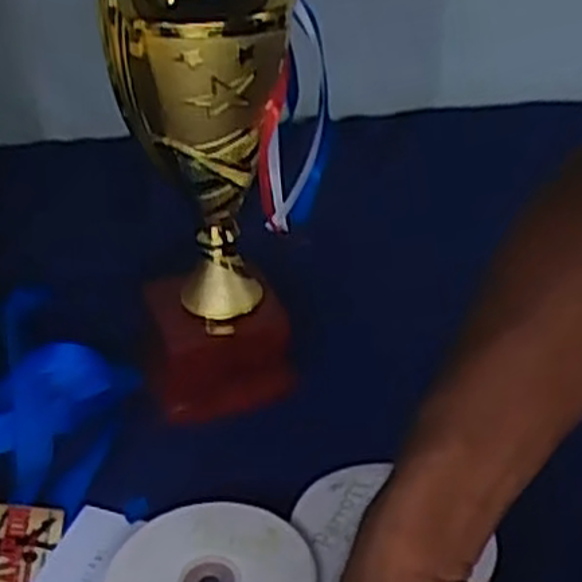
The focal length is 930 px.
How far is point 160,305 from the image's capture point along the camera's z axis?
0.587 meters

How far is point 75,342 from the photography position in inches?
23.35

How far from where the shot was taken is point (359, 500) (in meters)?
0.516

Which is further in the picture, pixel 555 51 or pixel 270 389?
pixel 555 51

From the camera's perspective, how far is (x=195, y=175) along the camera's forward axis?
513 millimetres

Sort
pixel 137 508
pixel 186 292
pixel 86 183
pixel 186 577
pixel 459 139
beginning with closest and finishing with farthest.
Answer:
pixel 186 577
pixel 137 508
pixel 186 292
pixel 86 183
pixel 459 139

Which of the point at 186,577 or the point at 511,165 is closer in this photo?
the point at 186,577

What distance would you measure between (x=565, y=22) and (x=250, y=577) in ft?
2.051

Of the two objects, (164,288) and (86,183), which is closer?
(164,288)

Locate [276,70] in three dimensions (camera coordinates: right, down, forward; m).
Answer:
(-0.008, -0.116, 0.487)

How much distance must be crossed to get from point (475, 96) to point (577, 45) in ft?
0.374

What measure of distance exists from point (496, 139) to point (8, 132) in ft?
1.685

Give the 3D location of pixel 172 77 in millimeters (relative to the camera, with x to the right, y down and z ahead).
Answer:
(-60, -108, 464)

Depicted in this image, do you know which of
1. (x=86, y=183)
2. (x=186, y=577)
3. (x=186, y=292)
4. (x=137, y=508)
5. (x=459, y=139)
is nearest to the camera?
(x=186, y=577)

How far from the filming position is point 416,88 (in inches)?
33.86

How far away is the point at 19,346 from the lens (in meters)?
0.620

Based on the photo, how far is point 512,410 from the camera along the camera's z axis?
36.5cm

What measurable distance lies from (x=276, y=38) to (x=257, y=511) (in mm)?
250

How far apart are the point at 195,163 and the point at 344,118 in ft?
1.455

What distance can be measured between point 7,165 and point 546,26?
514mm

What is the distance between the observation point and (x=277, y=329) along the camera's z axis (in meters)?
0.585

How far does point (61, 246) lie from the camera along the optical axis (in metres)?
0.836

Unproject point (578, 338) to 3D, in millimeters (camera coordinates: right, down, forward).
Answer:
(113, 18, 372)
